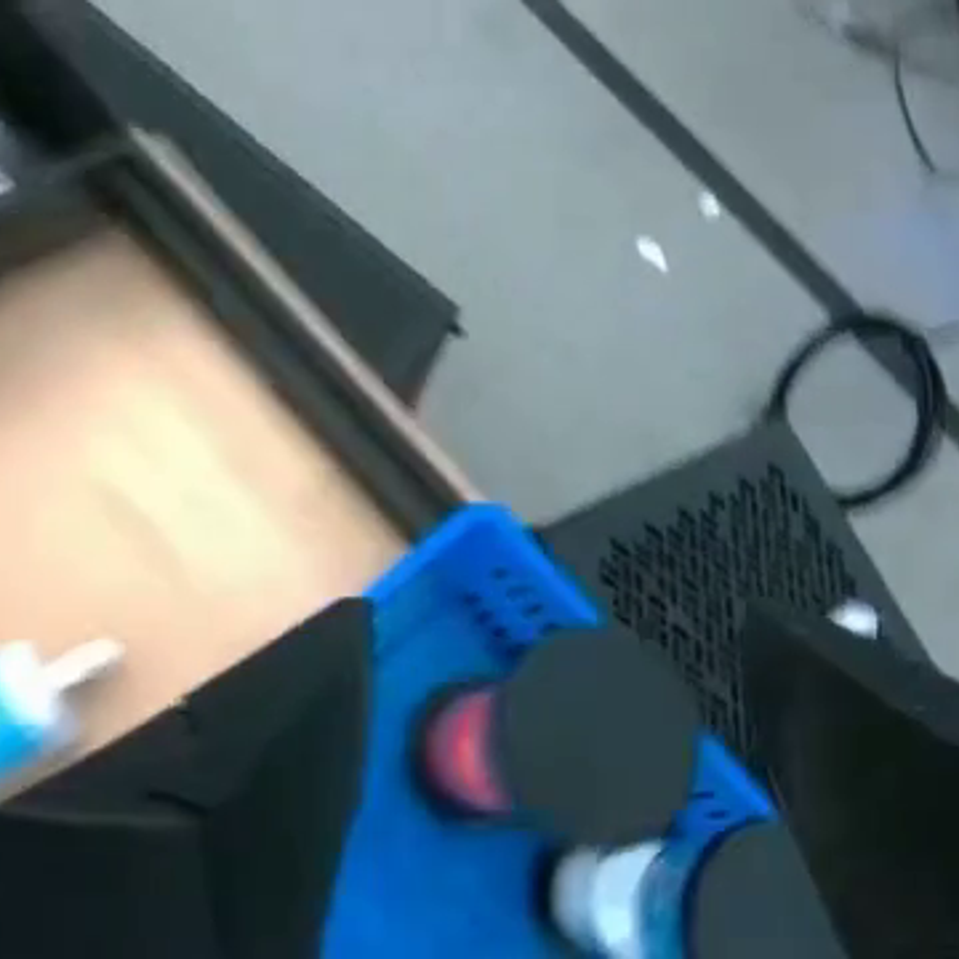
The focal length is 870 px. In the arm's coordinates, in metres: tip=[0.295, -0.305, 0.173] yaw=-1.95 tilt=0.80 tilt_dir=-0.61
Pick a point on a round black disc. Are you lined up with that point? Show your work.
Round black disc: at (590, 725)
Spot straight below the gripper: (377, 765)
Offset right in the image ≈ 0.030 m
Offset up in the image ≈ -0.001 m
Image right, in the arm's axes = (cos(yaw), sin(yaw)) = (cos(-1.95), sin(-1.95)) = (-0.370, -0.929)
Image up, in the arm's axes = (-sin(yaw), cos(yaw)) = (0.929, -0.370)
Move = offset right × image right + offset up × image up = 0.030 × (-0.370, -0.929) + (-0.001) × (0.929, -0.370) = (-0.012, -0.028) m
Goal = tip + move = (0.295, -0.305) + (-0.012, -0.028) = (0.283, -0.333) m
Distance to move = √((-0.012)² + (-0.028)²) = 0.030 m
Lined up (within 0.02 m)? 0.030 ≥ 0.02, so no
